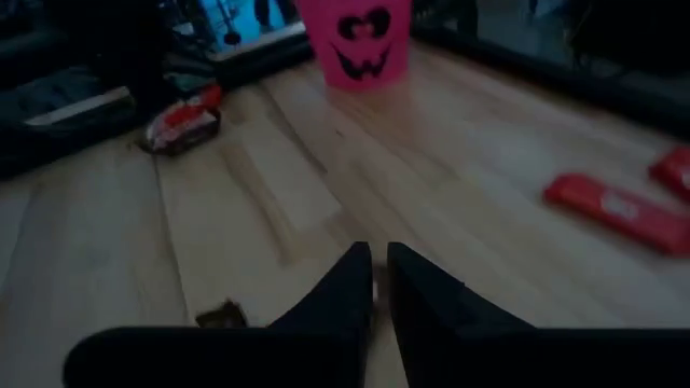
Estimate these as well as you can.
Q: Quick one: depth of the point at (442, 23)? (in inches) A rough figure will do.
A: 19
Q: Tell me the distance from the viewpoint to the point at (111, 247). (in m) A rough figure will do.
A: 0.30
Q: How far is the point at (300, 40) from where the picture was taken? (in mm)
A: 528
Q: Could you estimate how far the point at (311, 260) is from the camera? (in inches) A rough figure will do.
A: 10
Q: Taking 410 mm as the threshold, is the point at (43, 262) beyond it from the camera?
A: Nope
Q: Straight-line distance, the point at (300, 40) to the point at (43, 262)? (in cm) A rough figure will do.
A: 42
